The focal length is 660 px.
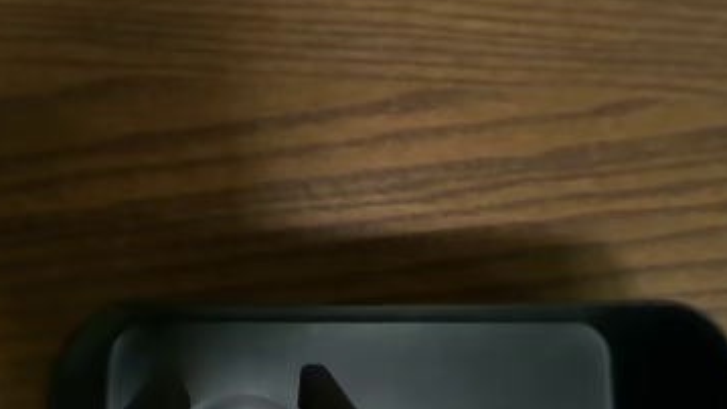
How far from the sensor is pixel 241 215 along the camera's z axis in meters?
0.213

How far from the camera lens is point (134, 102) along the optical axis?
20.6cm

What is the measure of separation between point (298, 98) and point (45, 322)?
110 millimetres

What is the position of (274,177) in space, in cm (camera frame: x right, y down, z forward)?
(-3.0, -0.9, 21.7)

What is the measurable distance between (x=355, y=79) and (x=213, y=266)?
0.080 metres

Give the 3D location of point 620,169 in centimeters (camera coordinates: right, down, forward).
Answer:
(9.0, -1.3, 25.5)

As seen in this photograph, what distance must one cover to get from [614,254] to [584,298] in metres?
0.020

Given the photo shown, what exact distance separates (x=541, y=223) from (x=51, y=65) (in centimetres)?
17.5

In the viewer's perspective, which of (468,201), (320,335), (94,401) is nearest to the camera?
(94,401)

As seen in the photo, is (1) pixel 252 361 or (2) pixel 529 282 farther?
(2) pixel 529 282

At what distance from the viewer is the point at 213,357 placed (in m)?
0.203

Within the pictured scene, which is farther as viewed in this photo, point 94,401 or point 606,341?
point 606,341

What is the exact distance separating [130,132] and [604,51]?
0.571 ft

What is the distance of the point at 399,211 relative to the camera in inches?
8.96

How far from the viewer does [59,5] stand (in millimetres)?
201

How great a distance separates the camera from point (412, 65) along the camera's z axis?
235 mm

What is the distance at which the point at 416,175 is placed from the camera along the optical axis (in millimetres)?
230

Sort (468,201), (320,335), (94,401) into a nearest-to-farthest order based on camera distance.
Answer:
(94,401), (320,335), (468,201)

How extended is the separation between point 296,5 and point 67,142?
91 millimetres

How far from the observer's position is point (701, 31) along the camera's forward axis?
0.270 meters

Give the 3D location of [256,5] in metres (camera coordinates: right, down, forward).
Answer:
(-0.037, -0.069, 0.221)

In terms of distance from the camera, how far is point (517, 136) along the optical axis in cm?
24.4

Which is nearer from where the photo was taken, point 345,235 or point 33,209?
point 33,209
